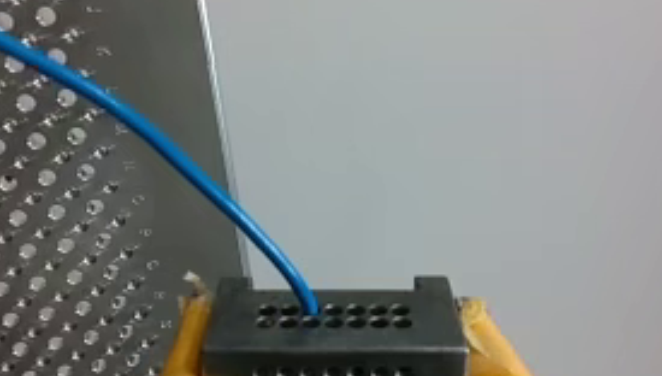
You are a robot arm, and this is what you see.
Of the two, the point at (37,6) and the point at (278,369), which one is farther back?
point at (37,6)
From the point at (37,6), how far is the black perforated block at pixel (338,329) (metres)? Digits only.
0.295
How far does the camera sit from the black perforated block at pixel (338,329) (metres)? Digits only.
0.115
